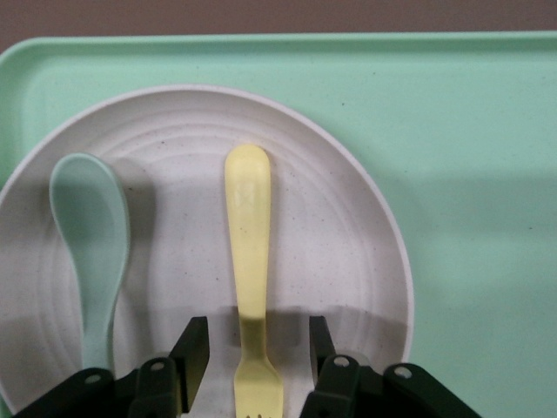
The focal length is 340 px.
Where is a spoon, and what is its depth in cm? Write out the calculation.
Position in the image: (88, 199)
Opposite edges: (78, 153), (113, 326)
Size in pixels = sqrt((113 - 78)**2 + (326 - 153)**2) = 177 px
Real size ~ 8.5 cm
Depth = focal length * real size / size in pixels = 340 * 8.5 / 177 = 16.3 cm
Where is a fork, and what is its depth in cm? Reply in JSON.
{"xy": [258, 383], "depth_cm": 16.8}
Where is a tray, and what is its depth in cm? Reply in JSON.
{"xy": [447, 115], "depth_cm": 16.4}
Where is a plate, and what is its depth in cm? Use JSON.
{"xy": [339, 266], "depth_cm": 16.8}
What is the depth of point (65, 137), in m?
0.15
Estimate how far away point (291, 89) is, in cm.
16.6
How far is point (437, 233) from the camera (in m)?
0.17
